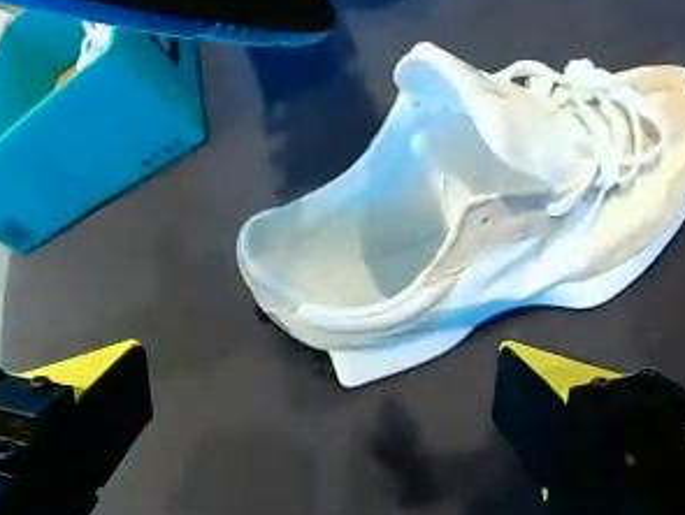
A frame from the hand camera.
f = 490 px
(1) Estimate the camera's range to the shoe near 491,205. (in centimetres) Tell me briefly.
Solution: Looks like 19.0 cm.
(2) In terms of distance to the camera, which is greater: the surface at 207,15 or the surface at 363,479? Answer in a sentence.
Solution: My answer is the surface at 363,479.
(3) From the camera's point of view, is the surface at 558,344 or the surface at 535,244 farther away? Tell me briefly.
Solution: The surface at 558,344, I'd say.
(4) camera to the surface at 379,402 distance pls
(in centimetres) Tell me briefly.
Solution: 29.1 cm from the camera.
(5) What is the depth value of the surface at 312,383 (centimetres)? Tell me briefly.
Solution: Looks like 31.4 cm.
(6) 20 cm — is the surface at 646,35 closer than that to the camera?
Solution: No.
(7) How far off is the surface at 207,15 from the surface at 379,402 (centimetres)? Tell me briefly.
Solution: About 25.0 cm, straight-line.
